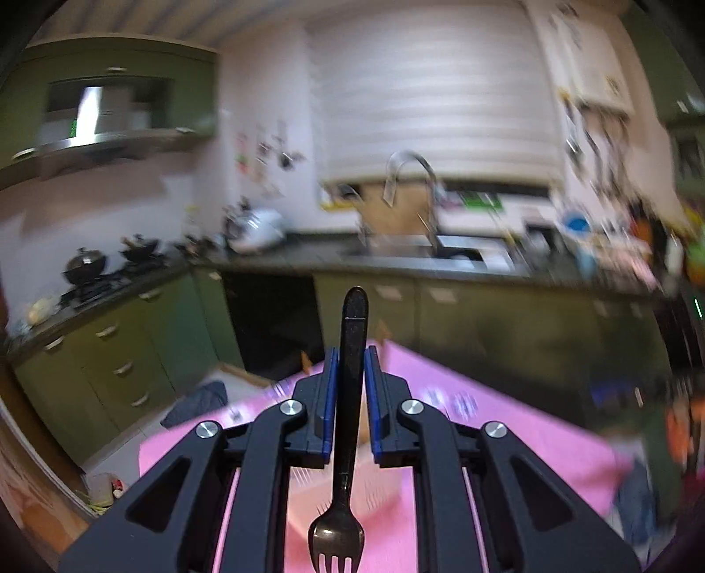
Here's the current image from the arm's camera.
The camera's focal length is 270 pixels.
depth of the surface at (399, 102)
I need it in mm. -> 1208 millimeters.
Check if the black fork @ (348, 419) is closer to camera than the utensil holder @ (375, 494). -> Yes.
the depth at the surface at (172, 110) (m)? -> 1.183 meters.
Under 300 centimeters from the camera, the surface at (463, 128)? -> Yes.
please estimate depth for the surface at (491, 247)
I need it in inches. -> 44.3 inches.
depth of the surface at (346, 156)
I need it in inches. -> 57.1 inches.
